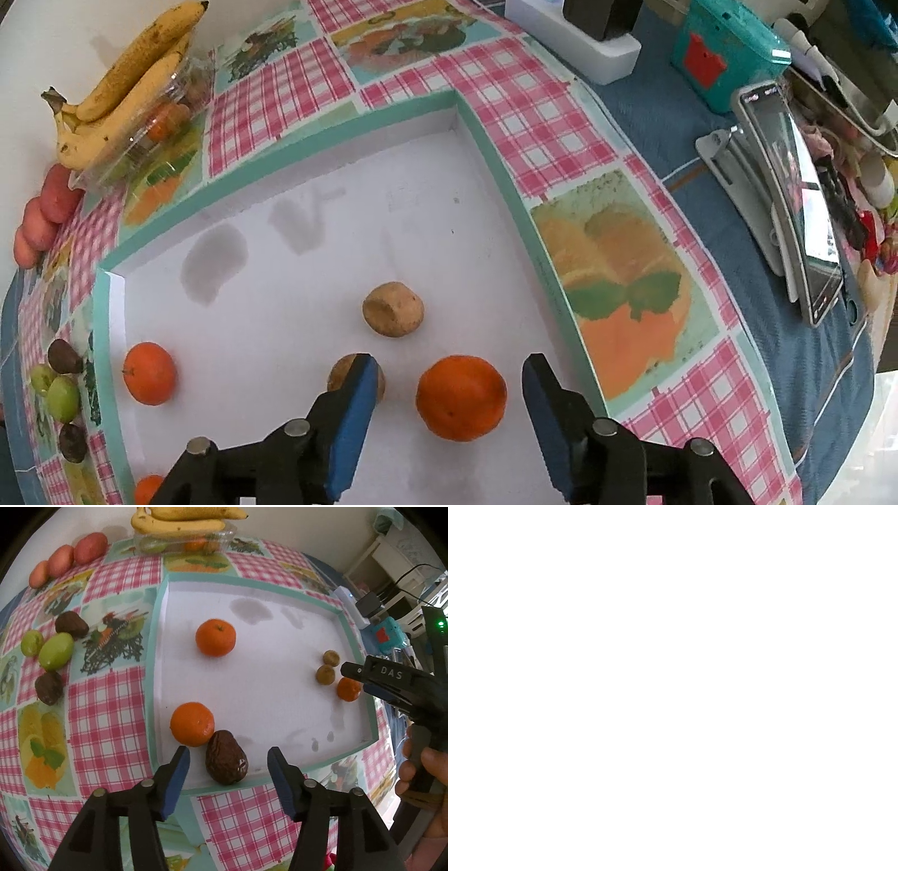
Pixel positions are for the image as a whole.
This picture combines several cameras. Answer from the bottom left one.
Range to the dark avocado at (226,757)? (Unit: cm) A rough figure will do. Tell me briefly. Close to 13 centimetres.
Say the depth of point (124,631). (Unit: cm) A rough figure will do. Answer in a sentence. It's about 16 centimetres away.
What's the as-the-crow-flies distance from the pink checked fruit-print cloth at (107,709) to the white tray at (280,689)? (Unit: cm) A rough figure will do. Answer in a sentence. They're about 18 centimetres apart.
